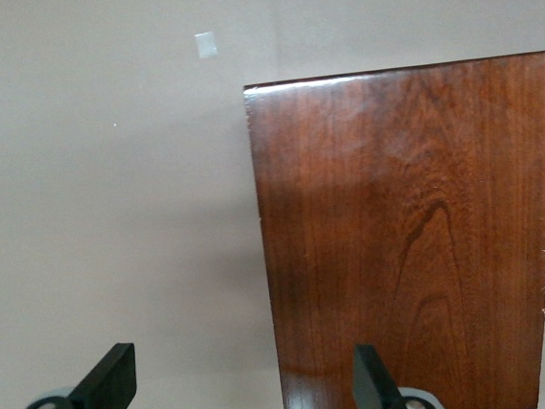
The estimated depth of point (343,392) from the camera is 14.5 in.
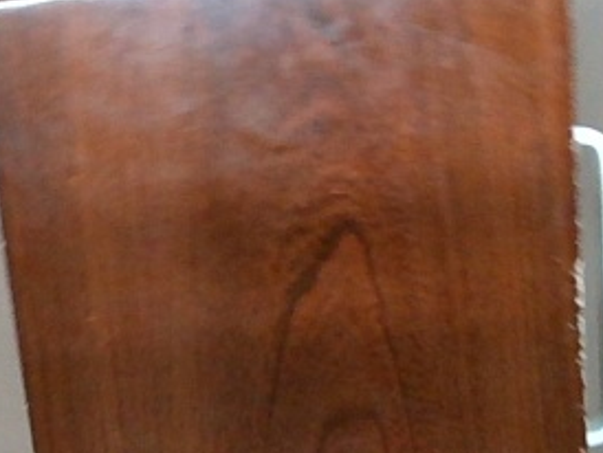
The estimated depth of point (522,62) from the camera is 14.5 in.
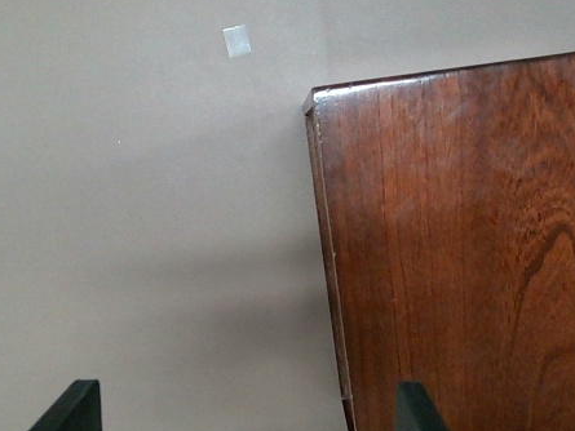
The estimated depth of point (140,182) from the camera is 21.4 in.
